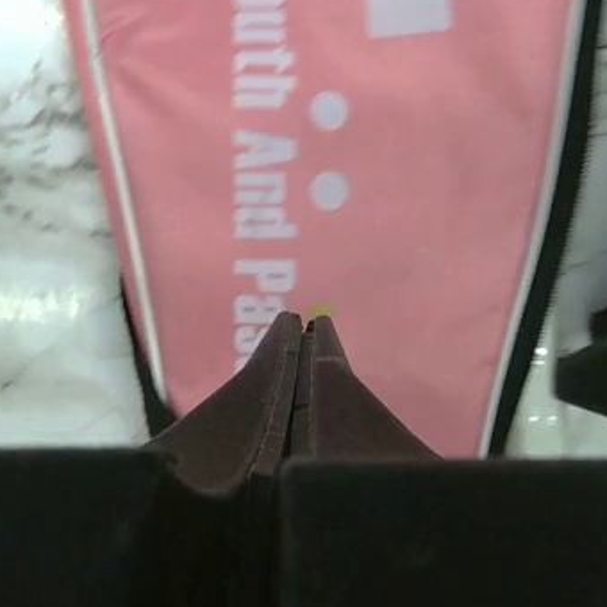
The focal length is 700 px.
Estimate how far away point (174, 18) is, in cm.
20.1
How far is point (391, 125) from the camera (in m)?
0.21
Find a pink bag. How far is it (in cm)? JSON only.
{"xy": [332, 22], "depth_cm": 20.9}
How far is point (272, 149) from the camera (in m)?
0.21
